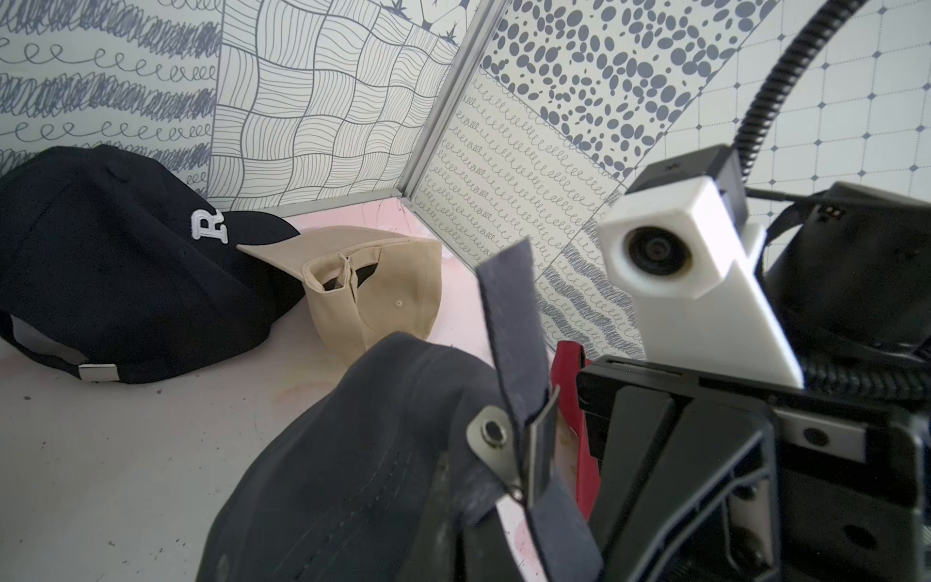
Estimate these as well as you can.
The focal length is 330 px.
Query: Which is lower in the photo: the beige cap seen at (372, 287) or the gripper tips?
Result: the gripper tips
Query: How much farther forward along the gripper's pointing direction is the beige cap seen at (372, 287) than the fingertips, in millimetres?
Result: 294
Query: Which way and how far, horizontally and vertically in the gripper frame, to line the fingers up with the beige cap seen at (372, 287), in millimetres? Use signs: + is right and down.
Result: (-106, 98)
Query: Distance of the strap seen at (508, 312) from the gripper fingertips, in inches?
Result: 2.2
